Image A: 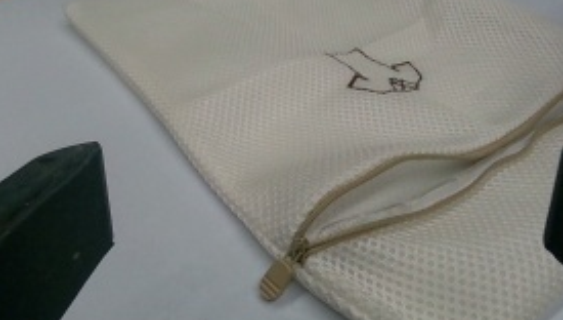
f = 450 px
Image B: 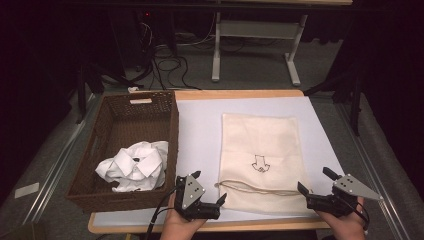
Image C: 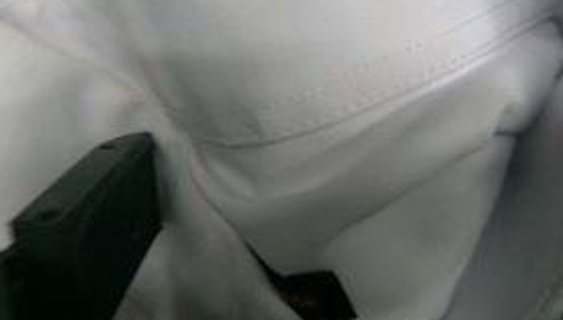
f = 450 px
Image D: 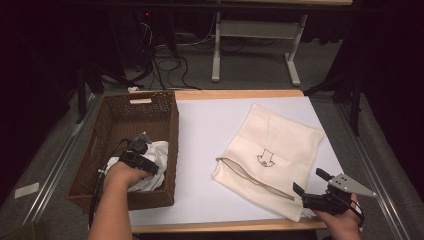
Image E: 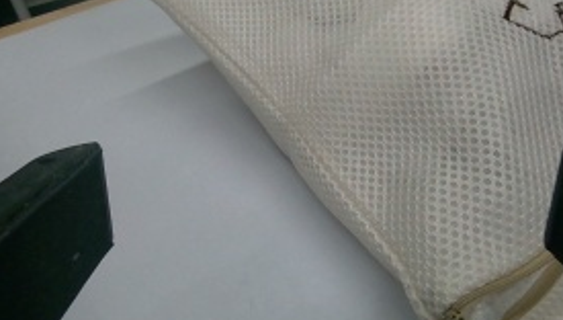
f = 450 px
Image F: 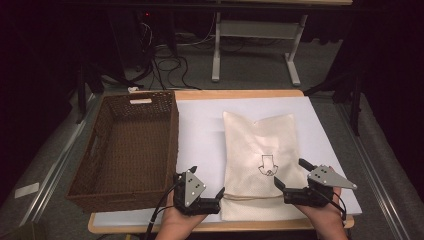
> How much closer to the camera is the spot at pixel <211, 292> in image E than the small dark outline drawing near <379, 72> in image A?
0.094 metres
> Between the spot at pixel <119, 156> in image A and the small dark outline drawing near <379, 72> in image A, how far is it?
0.172 metres
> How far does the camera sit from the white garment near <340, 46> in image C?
0.077 metres
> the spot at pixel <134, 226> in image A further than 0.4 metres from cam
nope
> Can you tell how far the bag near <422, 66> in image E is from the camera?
0.196 metres
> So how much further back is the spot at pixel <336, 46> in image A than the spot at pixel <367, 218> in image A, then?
0.115 metres
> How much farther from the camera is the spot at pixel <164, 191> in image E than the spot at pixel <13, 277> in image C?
0.180 metres
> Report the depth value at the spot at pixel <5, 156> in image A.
0.243 metres
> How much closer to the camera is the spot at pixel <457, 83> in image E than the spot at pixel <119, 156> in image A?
0.052 metres
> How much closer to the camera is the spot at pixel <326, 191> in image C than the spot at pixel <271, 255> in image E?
0.132 metres
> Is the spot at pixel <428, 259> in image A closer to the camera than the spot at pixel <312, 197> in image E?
yep
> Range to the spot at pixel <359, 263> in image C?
0.085 metres
